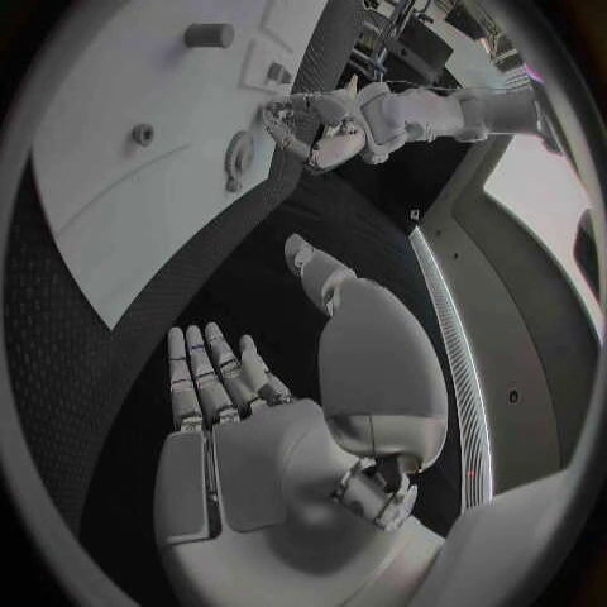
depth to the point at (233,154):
7.5 inches
